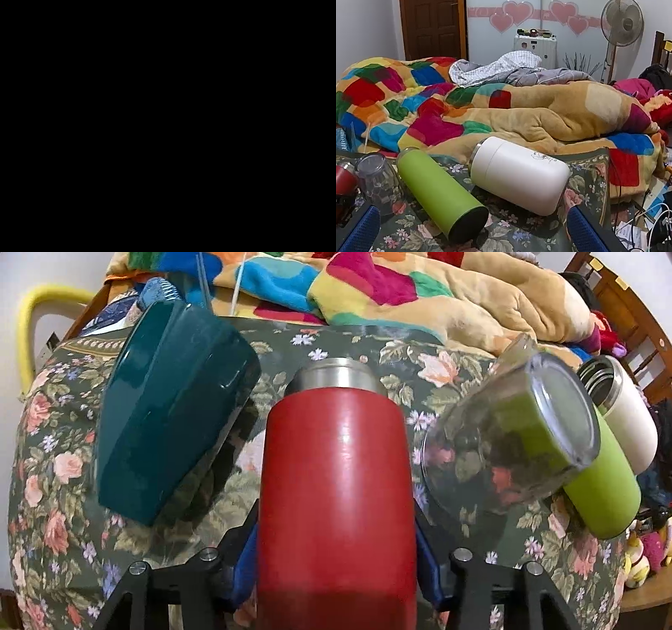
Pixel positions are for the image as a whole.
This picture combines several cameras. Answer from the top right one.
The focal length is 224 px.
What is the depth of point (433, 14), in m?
2.39
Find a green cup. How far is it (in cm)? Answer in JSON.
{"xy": [441, 194], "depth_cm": 28.6}
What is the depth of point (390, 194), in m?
0.32
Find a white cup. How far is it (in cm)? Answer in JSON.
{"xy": [520, 179], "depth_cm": 28.7}
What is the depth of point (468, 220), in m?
0.26
